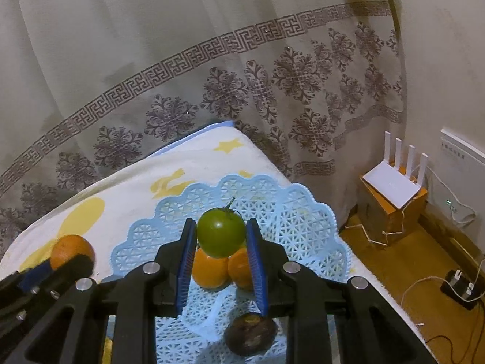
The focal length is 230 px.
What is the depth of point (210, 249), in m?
0.122
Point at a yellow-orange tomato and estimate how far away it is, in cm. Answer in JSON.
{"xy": [210, 272], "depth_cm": 18.2}
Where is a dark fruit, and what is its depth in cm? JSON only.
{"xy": [251, 333], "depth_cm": 12.7}
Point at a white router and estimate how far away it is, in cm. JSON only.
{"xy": [395, 186], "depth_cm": 65.1}
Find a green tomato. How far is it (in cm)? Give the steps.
Pixel: (220, 227)
Edges: (209, 209), (232, 254)
Apparent span = √((232 - 209)² + (254 - 209)²) = 51 px
Real span ≈ 2.9 cm
Depth = focal length · real span / apparent span = 230 · 2.9 / 51 = 13.1 cm
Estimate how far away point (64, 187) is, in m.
0.532
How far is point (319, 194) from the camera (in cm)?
66.5
